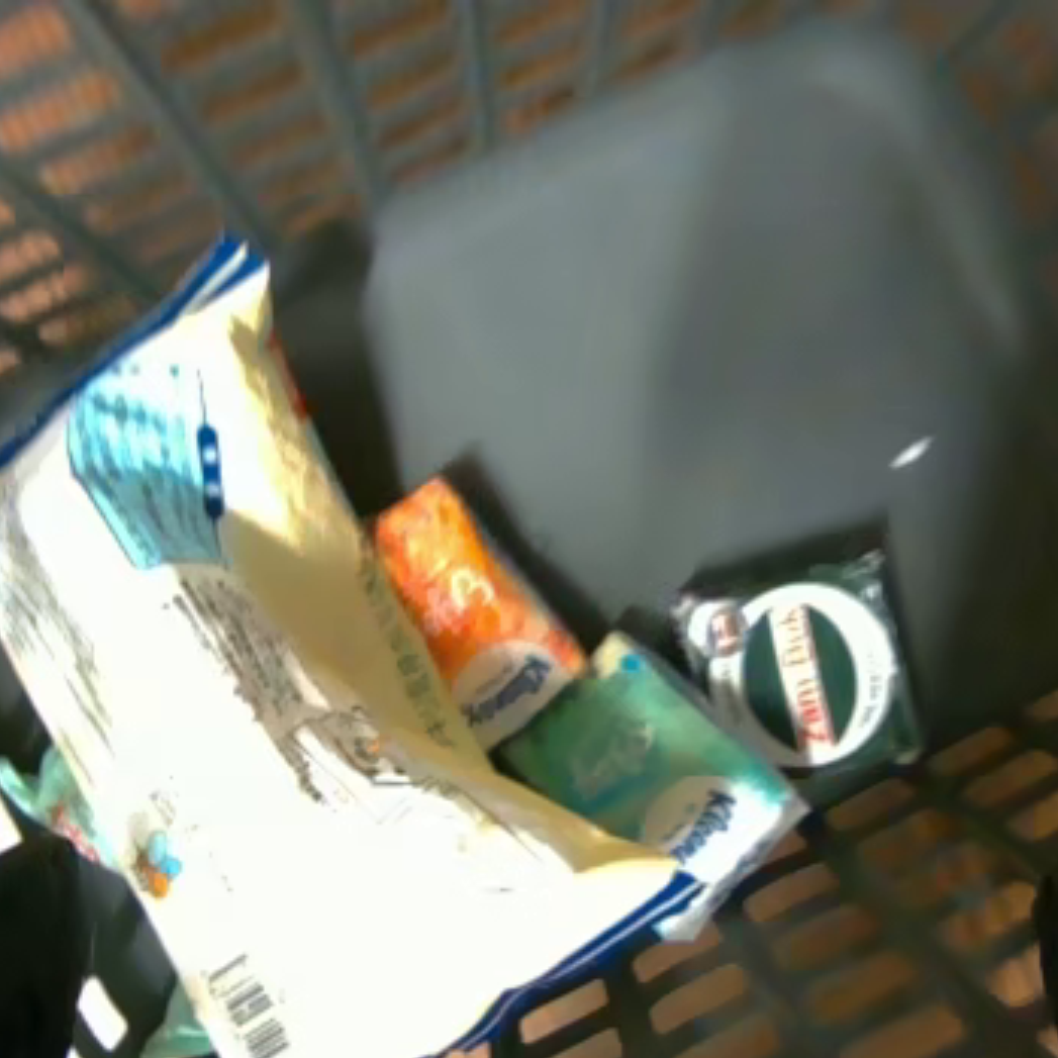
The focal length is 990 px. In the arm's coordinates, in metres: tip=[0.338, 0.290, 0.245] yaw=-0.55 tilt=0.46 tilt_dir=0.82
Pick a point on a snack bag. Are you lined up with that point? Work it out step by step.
Snack bag: at (504, 650)
Where the gripper would land: (485, 660)
Offset right in the image ≈ 0.006 m
Offset up in the image ≈ 0.002 m
Image right, in the arm's axes = (cos(yaw), sin(yaw)) = (cos(-0.55), sin(-0.55)) = (0.853, -0.523)
Image up, in the arm's axes = (-sin(yaw), cos(yaw)) = (0.523, 0.853)
Move = offset right × image right + offset up × image up = 0.006 × (0.853, -0.523) + 0.002 × (0.523, 0.853) = (0.006, -0.001) m
Target = tip + move = (0.338, 0.290) + (0.006, -0.001) = (0.344, 0.289) m
Distance to move = √(0.006² + (-0.001)²) = 0.006 m
Lined up (within 0.02 m)? 0.006 < 0.02, so yes
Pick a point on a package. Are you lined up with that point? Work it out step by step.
Package: at (377, 889)
Where the gripper would land: (485, 660)
Offset right in the image ≈ -0.026 m
Offset up in the image ≈ -0.044 m
Image right, in the arm's axes = (cos(yaw), sin(yaw)) = (cos(-0.55), sin(-0.55)) = (0.853, -0.523)
Image up, in the arm's axes = (-sin(yaw), cos(yaw)) = (0.523, 0.853)
Move = offset right × image right + offset up × image up = -0.026 × (0.853, -0.523) + (-0.044) × (0.523, 0.853) = (-0.045, -0.024) m
Target = tip + move = (0.338, 0.290) + (-0.045, -0.024) = (0.293, 0.266) m
Distance to move = √((-0.045)² + (-0.024)²) = 0.051 m
Lined up (within 0.02 m)? 0.051 ≥ 0.02, so no
